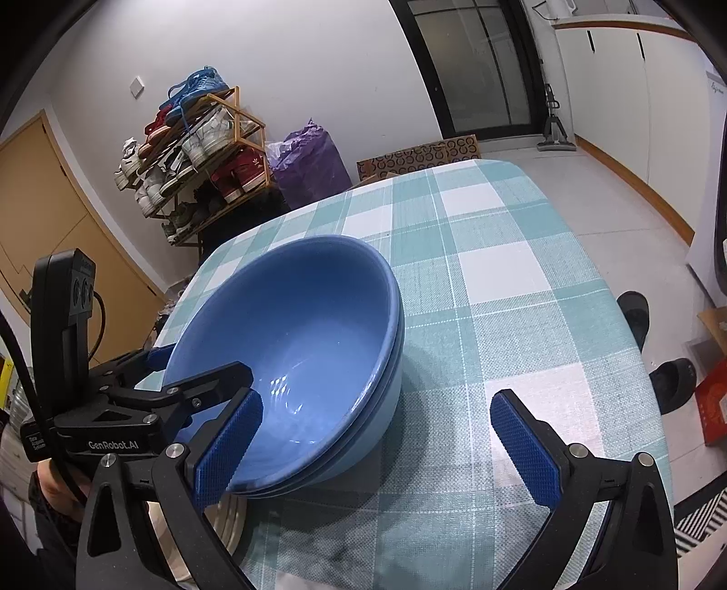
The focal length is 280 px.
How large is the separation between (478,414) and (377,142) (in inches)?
42.71

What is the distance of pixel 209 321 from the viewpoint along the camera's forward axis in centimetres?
19.1

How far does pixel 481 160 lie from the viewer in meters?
0.41

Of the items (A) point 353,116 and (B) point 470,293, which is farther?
(A) point 353,116

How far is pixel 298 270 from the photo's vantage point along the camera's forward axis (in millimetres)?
205

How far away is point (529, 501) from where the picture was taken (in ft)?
0.39

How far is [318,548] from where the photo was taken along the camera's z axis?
13.8 centimetres

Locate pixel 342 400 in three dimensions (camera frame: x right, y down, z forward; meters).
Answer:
(-0.024, 0.061, 0.186)

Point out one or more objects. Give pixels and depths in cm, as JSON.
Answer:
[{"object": "checked tablecloth", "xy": [500, 272], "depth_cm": 24.0}, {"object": "nested blue bowls", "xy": [291, 363], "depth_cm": 21.7}]

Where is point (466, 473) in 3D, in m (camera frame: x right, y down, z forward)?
(0.056, 0.100, 0.147)

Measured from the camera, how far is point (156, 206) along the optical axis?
0.87m

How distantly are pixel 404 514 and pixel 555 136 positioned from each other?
1950 millimetres

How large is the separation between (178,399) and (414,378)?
16.0 cm

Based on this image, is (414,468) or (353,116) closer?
(414,468)

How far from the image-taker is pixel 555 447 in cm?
6.5

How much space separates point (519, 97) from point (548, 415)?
1.85 meters

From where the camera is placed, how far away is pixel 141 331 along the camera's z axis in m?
1.50

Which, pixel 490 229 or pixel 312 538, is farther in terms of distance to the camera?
pixel 490 229
